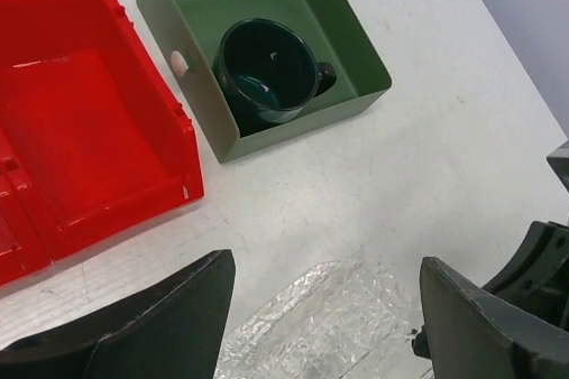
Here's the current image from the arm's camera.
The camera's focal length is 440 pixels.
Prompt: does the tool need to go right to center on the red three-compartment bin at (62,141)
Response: No.

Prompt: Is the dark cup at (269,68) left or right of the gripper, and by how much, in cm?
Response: left 6.7

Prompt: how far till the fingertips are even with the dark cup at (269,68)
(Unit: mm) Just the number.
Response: 296

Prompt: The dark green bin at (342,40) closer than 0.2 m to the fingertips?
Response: No.

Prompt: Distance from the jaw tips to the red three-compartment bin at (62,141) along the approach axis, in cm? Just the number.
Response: 18.4

